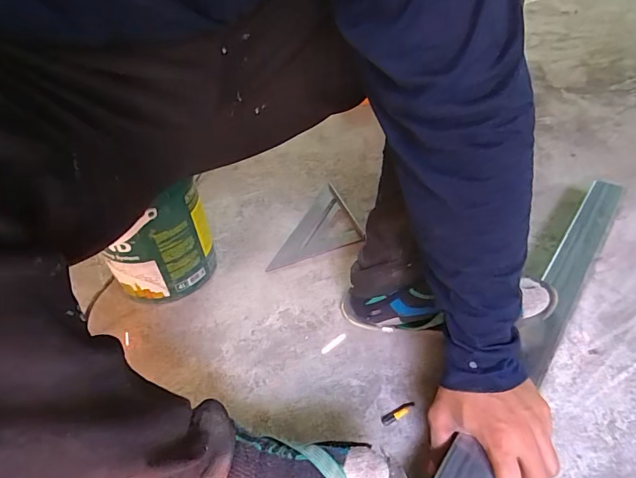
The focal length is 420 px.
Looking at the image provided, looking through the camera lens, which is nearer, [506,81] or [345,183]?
[506,81]

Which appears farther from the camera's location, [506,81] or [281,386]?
[281,386]

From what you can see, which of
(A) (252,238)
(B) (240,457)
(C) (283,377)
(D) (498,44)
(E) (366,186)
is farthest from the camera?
(E) (366,186)

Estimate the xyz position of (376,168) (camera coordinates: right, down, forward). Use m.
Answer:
(0.126, -0.151, 0.901)

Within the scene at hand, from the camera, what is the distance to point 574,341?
0.547m

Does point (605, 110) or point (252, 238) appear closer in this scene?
point (252, 238)

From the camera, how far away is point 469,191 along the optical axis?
13.94 inches

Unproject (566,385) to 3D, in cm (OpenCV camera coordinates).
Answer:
(29.9, 17.7, 50.7)

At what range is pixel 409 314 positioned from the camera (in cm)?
54.2

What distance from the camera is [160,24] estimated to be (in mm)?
274

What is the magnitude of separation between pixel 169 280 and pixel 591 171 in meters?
0.800

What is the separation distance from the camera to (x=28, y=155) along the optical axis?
213 millimetres

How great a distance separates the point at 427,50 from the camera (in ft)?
0.938

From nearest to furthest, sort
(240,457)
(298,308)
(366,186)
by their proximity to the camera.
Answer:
(240,457), (298,308), (366,186)

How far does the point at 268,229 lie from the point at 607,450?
572 mm

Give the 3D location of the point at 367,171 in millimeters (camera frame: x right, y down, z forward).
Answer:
(104, -144, 888)

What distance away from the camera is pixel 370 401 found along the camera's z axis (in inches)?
20.30

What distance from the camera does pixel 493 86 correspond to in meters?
0.307

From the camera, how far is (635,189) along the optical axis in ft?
2.503

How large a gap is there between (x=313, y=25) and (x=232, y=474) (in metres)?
0.424

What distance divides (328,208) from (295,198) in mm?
77

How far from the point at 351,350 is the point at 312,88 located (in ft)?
1.128

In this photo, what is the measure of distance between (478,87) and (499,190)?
0.086m
